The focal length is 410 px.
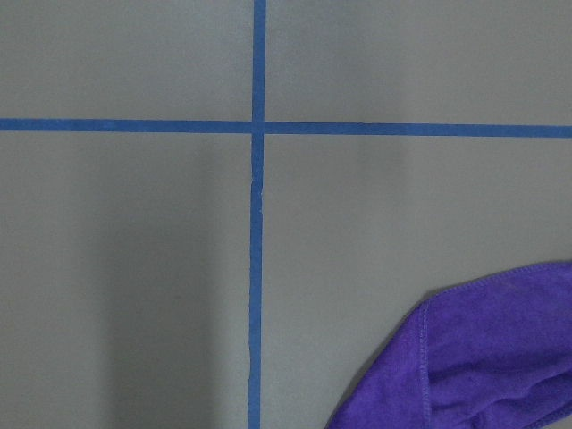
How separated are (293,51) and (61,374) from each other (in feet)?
1.05

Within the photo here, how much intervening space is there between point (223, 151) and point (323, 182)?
8.5 centimetres

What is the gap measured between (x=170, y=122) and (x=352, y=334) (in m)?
0.23

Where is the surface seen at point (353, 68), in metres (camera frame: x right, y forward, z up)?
(0.054, 0.338, 0.119)

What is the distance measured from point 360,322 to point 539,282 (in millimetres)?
150

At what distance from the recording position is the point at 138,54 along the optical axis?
1.093ft

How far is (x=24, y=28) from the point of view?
331 millimetres

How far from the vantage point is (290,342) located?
0.34m

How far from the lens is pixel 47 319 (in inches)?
13.00

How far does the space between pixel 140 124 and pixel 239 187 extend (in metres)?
0.09

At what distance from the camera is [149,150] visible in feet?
1.09

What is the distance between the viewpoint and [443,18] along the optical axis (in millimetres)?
341

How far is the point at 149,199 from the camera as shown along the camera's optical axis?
1.093 ft

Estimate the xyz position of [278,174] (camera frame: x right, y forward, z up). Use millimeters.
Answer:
(-7, 336, 31)

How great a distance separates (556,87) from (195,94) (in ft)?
0.98

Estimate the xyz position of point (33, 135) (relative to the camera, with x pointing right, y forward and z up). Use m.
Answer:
(-0.204, 0.331, 0.062)

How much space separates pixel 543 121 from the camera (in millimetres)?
343

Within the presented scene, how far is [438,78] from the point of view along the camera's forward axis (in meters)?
0.34
